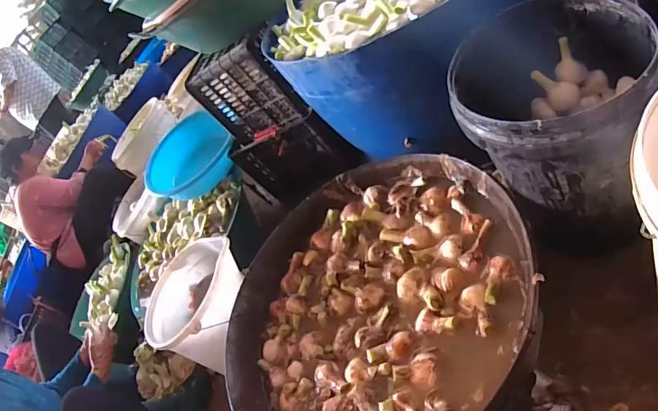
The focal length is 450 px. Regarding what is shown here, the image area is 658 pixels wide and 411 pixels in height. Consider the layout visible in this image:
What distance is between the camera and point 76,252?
218.3cm

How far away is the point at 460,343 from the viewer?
62.7 cm

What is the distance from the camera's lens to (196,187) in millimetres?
1412

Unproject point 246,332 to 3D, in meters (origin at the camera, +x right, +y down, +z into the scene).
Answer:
(-0.183, 0.252, 0.911)

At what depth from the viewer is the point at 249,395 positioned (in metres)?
0.807

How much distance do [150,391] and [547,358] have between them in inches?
44.17

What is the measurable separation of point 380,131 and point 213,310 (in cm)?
49.1

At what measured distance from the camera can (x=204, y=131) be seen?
1498 millimetres

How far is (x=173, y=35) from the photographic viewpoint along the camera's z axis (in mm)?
1044

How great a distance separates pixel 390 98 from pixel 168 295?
0.719 meters

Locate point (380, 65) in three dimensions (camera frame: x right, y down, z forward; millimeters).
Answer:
(76, -246, 769)

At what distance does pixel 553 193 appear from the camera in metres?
0.578

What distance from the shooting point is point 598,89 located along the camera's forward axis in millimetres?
652

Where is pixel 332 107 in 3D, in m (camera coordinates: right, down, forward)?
(-0.002, -0.199, 0.915)

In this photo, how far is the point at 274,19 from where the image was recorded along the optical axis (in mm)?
1078
